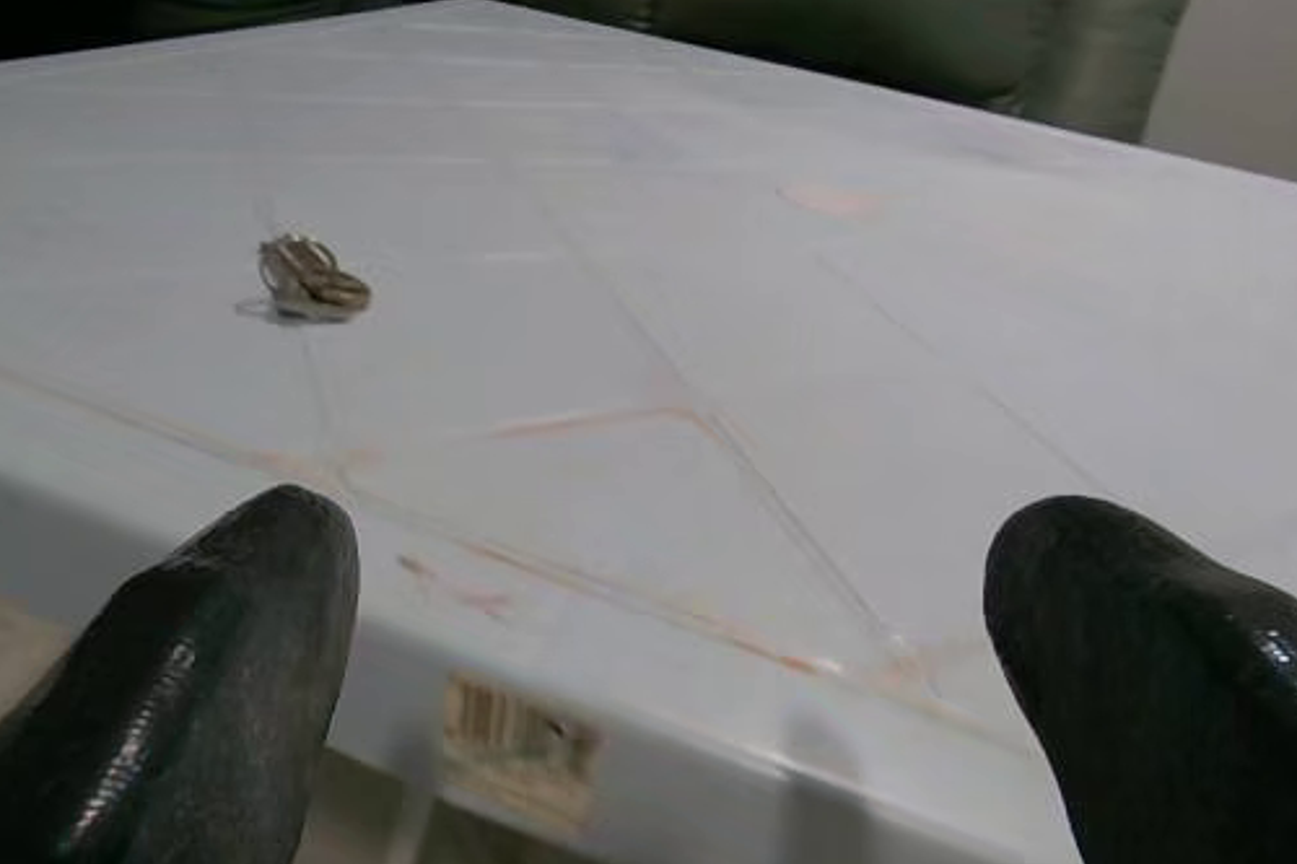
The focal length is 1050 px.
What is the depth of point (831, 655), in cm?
21.9
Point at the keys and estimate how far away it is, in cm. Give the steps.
Location: (312, 273)
Edges: (263, 278), (359, 278)
Apparent span = 359 - 263 = 96 px
Real span ~ 2.9 cm
Depth = focal length * real span / apparent span = 1050 * 2.9 / 96 = 31.7 cm
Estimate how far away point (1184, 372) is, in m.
0.40
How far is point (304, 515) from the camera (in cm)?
9.5
